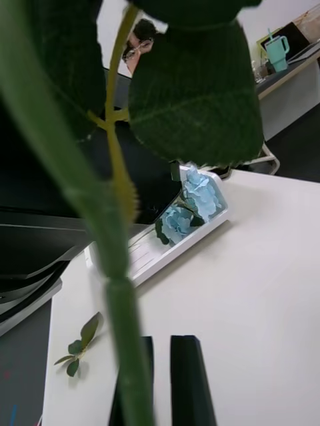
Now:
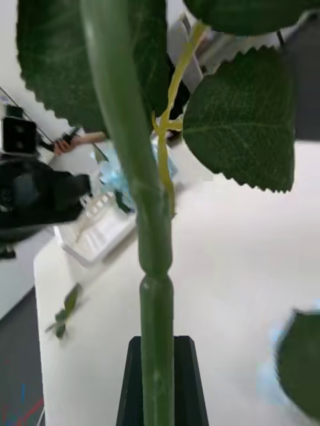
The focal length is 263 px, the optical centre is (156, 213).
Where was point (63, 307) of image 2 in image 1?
[79, 338]
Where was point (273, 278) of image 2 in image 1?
out of view
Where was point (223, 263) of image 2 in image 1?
[282, 323]
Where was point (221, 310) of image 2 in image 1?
[282, 387]
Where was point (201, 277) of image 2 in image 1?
[253, 335]
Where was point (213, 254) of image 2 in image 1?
[268, 309]
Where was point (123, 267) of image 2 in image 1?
[154, 305]
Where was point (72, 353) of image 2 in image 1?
[82, 398]
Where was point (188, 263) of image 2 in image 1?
[235, 315]
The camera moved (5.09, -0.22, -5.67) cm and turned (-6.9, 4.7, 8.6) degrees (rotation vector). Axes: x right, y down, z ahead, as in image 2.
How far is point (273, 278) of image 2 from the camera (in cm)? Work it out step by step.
Same point in image 1: out of view, so can't triangulate
Estimated depth ≈ 38.1 cm
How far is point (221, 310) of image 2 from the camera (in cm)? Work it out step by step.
Same point in image 1: (282, 387)
Lens distortion: too large to triangulate
Estimated depth ≈ 39.8 cm
